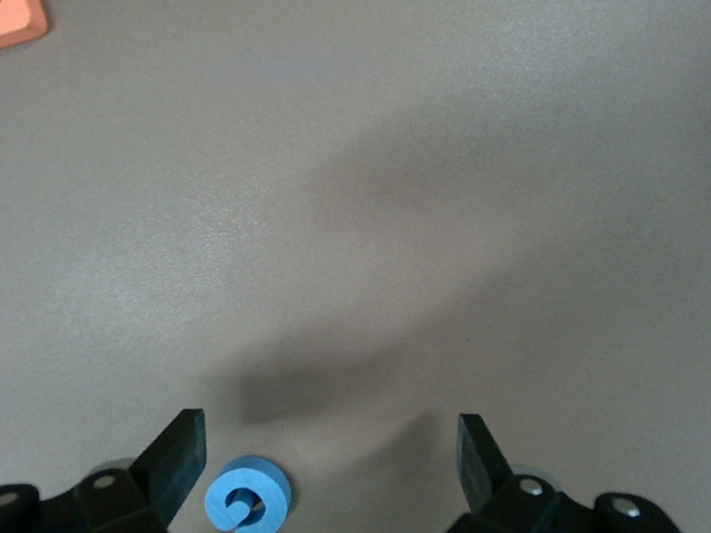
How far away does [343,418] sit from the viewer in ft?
0.550

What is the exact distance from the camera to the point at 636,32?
14.7 cm

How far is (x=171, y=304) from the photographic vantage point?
0.162 meters

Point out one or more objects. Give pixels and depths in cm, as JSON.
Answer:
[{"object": "blue letter", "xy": [247, 498], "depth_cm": 16.8}]

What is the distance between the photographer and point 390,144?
15.3 centimetres

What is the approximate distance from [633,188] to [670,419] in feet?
0.299

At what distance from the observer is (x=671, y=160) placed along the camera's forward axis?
153 mm

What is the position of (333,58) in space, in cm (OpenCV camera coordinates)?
(-0.9, -7.4, 14.9)

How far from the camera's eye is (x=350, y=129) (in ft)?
0.500

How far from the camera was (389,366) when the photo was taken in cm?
16.4

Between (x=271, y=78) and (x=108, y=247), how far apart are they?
86mm

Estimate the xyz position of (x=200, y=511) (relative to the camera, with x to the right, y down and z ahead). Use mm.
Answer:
(-65, 98, 174)

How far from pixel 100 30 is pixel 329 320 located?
130 mm

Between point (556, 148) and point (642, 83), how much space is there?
0.119ft

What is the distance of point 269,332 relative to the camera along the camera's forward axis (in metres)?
0.163

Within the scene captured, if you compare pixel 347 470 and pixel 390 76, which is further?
pixel 347 470
